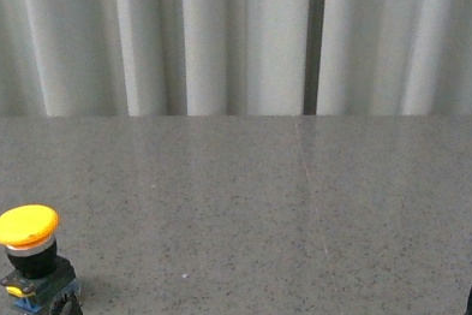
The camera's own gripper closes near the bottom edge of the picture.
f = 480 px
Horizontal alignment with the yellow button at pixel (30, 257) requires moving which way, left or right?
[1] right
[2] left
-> 2
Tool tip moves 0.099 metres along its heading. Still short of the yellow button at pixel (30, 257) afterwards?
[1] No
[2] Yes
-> 2
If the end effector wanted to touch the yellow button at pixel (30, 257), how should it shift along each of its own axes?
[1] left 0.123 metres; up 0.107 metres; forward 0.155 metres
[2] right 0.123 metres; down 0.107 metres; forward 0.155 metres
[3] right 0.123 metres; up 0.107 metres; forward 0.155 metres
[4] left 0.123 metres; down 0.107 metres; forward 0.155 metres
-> 4
